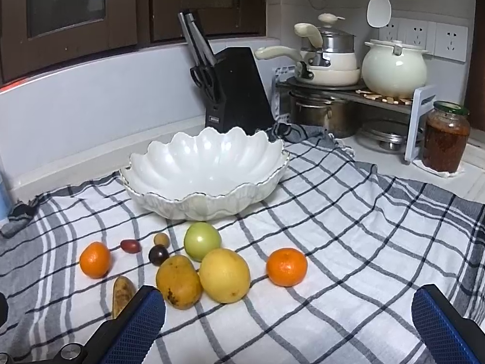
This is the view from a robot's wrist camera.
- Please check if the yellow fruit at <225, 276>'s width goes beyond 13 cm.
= No.
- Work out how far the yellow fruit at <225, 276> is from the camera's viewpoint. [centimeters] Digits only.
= 28.9
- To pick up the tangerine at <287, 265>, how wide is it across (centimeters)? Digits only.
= 4.5
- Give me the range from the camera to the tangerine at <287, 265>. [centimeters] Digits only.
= 32.3
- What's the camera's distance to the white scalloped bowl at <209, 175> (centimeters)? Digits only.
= 55.9
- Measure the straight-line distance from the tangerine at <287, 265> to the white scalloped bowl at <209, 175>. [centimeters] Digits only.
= 30.4
